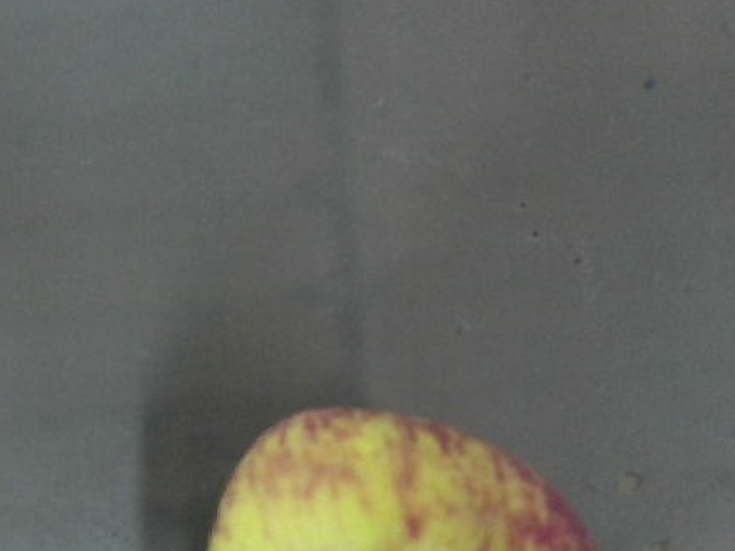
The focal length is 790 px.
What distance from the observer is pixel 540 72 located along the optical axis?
161 millimetres

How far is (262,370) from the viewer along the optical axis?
0.504ft

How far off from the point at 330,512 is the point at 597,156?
9.6 cm

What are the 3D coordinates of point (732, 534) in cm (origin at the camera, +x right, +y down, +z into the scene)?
(7.2, 5.1, 15.8)

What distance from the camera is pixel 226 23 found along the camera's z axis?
15.7cm

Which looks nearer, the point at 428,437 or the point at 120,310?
the point at 428,437

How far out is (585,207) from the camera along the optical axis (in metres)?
0.160

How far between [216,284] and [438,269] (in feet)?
0.143

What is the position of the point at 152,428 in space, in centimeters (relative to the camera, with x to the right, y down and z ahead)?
(-4.2, 3.0, 15.2)

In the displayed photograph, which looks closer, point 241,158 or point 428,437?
point 428,437

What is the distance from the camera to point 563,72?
6.36 inches

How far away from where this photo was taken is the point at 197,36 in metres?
0.157

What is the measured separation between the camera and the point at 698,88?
0.536 ft

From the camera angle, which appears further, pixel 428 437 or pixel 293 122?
pixel 293 122

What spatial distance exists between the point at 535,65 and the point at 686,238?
0.148 feet

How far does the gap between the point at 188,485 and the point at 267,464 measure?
0.044 metres

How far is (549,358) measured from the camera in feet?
0.518

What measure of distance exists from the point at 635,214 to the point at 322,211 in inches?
2.42

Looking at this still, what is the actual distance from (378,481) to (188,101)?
0.090 metres

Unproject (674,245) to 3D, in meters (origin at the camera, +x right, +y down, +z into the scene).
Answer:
(0.060, -0.006, 0.161)

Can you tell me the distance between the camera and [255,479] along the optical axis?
0.374 feet
